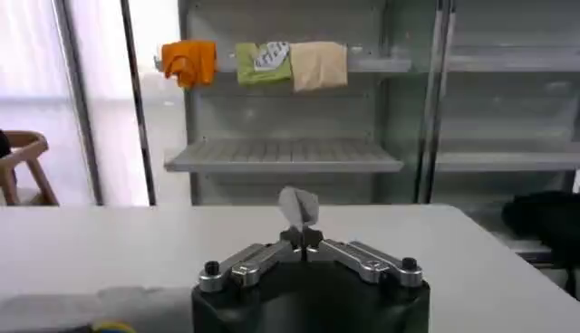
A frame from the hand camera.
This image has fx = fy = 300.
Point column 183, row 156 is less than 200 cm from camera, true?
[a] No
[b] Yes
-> b
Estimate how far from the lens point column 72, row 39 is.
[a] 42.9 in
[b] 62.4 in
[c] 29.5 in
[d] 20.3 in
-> b
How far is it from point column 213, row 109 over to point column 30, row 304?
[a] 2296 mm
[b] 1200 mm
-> b
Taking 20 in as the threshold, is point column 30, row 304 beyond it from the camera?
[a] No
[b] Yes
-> a
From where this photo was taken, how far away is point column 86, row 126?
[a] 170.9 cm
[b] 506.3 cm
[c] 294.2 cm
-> a
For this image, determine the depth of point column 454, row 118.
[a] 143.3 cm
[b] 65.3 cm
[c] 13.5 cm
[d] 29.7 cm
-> a
